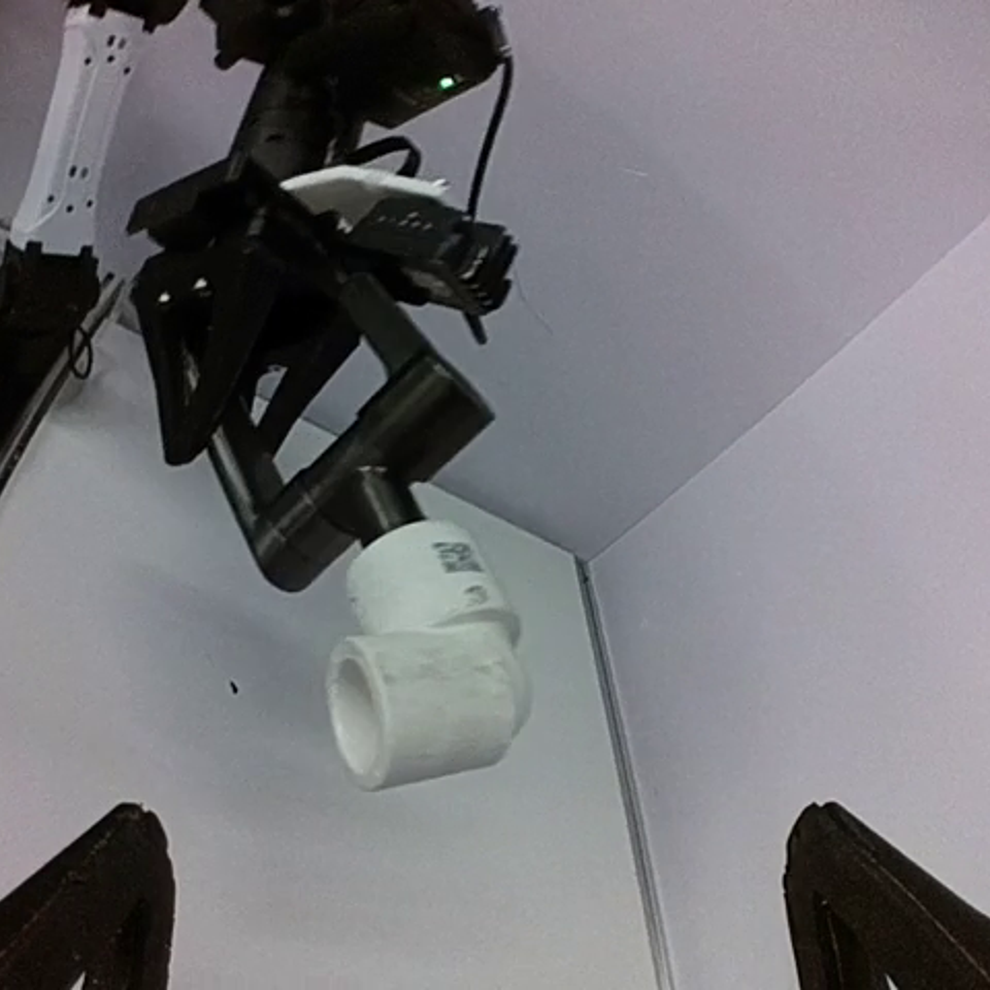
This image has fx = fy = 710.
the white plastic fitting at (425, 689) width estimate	0.045 meters.
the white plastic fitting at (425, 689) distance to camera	0.144 meters.
